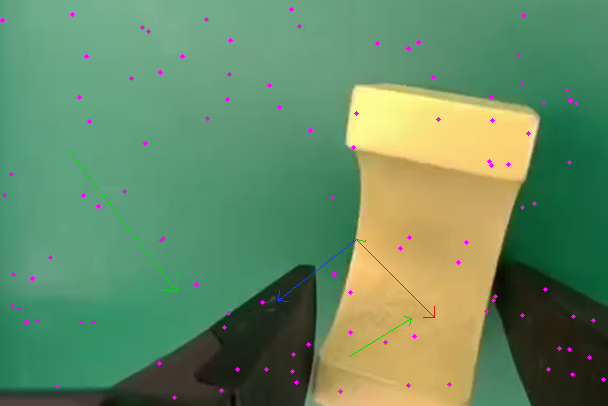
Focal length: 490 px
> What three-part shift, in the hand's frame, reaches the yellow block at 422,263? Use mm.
right by 1, up by 15, back by 16
